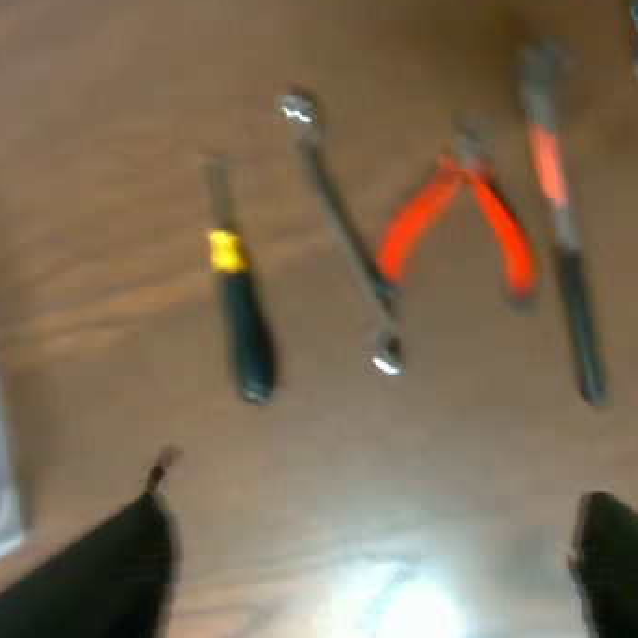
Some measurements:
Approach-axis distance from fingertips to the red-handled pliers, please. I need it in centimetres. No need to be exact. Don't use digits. Twenty-six centimetres.
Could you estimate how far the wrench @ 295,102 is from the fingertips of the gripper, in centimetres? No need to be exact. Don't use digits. Thirty centimetres.
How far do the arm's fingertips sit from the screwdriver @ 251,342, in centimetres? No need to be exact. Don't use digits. Twenty-five centimetres.
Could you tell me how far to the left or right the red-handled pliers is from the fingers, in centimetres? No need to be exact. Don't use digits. Five centimetres to the right.
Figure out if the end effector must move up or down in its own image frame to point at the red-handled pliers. Up.
